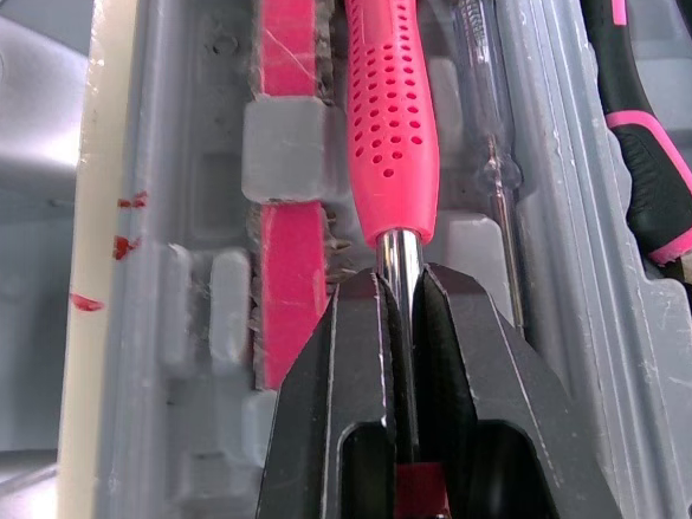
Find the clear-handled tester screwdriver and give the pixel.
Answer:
(484,77)

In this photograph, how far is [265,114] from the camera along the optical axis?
0.410 feet

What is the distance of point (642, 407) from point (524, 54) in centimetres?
9.7

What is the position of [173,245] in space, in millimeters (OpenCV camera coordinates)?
(-44, -4, 119)

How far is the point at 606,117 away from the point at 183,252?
0.121 m

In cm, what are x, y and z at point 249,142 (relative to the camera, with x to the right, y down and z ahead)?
(-2.6, -3.1, 12.4)

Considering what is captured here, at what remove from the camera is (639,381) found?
0.106 m

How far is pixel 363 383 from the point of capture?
6.2cm

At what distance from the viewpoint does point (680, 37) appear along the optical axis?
0.138 m

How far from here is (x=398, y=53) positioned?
119 mm

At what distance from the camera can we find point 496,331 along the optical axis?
67 mm

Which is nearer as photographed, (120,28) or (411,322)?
(411,322)

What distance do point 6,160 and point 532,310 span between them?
0.870 ft

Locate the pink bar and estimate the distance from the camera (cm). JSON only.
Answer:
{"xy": [286, 43], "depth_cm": 13.0}

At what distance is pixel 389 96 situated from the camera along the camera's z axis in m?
0.113

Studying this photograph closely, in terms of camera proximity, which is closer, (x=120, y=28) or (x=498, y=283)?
(x=498, y=283)

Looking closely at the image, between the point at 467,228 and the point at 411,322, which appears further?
the point at 467,228

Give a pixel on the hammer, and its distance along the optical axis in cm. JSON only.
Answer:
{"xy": [392, 101], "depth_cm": 11.1}

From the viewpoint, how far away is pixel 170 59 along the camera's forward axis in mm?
134

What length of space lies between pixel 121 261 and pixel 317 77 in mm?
72
